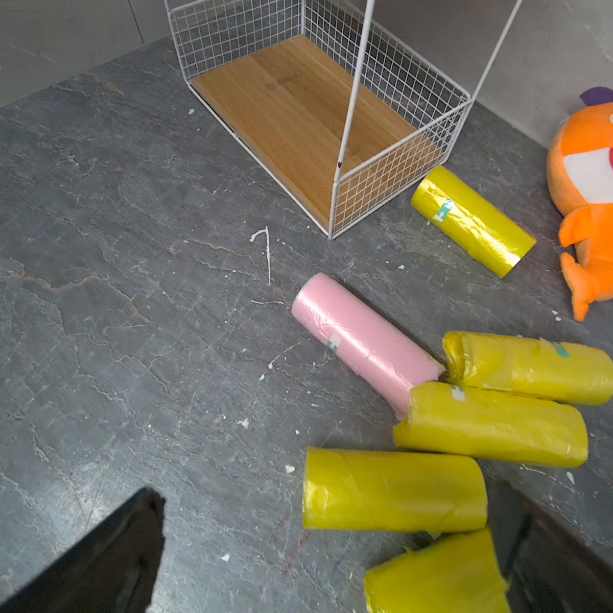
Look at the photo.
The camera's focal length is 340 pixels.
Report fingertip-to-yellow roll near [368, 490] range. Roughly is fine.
Distance from the claw tips to the yellow roll near [368, 490] is estimated at 16 cm.

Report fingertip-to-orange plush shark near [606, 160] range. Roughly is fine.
Distance from the claw tips to the orange plush shark near [606, 160] is estimated at 42 cm.

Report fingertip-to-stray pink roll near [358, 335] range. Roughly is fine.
Distance from the claw tips to the stray pink roll near [358, 335] is estimated at 20 cm.

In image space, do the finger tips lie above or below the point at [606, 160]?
In the photo, the finger tips are below the point at [606, 160].

